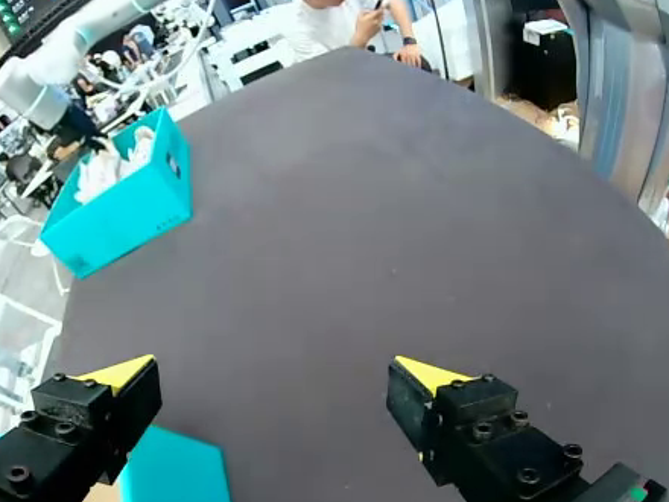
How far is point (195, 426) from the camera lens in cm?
29.5

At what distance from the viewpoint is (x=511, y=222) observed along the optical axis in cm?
37.4

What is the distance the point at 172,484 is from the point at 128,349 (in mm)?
276

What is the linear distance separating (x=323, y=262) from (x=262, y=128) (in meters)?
0.455

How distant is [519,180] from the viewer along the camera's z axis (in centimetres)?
41.4

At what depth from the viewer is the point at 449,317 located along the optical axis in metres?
0.322

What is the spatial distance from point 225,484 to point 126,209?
46.8cm

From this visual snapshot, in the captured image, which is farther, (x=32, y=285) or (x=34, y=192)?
(x=32, y=285)

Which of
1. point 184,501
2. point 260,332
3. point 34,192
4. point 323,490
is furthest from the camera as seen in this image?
point 34,192

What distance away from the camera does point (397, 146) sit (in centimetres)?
53.0

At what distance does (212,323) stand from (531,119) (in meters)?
2.185

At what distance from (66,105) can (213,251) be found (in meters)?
0.501

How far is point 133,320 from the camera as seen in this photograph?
1.372ft

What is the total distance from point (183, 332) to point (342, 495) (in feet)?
0.946

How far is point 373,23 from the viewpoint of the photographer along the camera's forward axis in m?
0.952

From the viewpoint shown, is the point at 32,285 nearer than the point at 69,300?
No

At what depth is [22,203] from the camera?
313.8 centimetres

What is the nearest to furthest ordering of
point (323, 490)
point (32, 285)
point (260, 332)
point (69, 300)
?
point (323, 490)
point (260, 332)
point (69, 300)
point (32, 285)

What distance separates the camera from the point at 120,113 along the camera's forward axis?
170.1 centimetres

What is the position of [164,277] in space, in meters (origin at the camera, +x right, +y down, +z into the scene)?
(-0.270, 0.045, 0.465)

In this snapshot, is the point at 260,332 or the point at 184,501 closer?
the point at 184,501

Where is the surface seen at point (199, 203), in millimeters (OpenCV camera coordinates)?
(-257, -92, 576)

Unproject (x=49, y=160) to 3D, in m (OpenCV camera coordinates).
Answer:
(-2.145, -0.699, 1.669)
